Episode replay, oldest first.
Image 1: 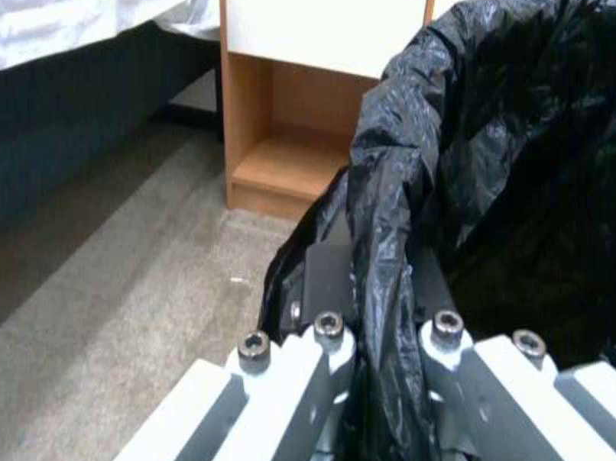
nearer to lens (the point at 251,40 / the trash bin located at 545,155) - the trash bin located at 545,155
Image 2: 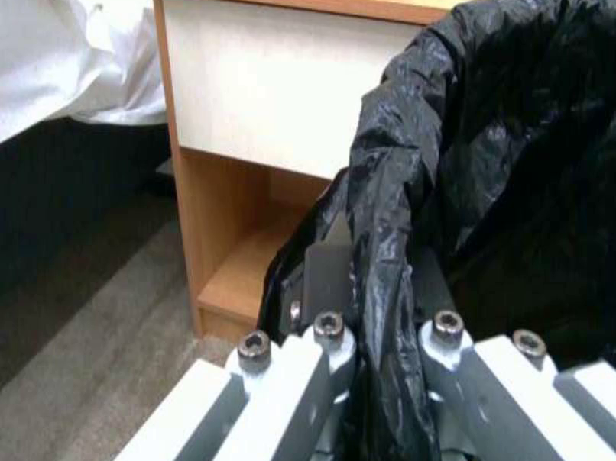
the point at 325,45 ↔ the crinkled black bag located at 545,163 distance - 11 in
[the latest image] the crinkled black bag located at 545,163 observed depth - 7 in
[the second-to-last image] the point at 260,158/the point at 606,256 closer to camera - the point at 606,256
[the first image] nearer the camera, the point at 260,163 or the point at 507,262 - the point at 507,262
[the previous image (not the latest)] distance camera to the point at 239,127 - 34 in
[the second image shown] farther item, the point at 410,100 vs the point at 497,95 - the point at 497,95
